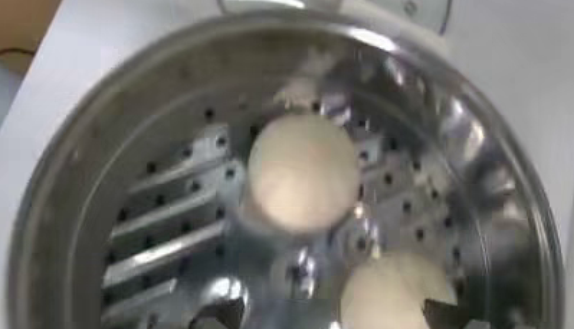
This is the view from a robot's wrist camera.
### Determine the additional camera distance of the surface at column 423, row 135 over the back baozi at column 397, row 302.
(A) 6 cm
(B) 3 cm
A

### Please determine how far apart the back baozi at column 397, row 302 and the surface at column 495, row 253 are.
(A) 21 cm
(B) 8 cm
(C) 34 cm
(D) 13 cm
B

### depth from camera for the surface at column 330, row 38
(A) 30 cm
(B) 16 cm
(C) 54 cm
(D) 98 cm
A

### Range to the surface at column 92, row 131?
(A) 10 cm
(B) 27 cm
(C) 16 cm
B

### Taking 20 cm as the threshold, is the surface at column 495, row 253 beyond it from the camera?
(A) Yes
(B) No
A

